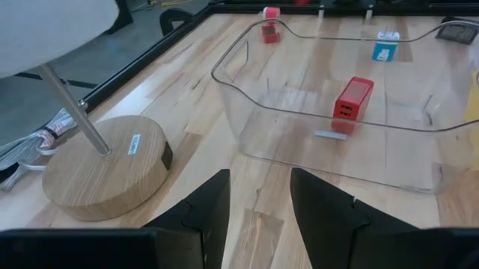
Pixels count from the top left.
1. Suppose the photo fades out column by column, beginning on the left. Is the red block seen at (353,99) gone before the middle of the picture?
no
2. If this photo were flipped top-to-bottom, on which side of centre would the white-and-blue cube seen at (385,48) be: left or right?
right
3. If a depth map placed the red block seen at (353,99) at the distance where the white-and-blue cube seen at (385,48) really is, would the mapped distance for the red block seen at (353,99) be too low or too high?
too high
4. Does `assert z(the red block seen at (353,99)) >= z(the white-and-blue cube seen at (385,48))` pass, with z the distance along the camera's optical axis?
no
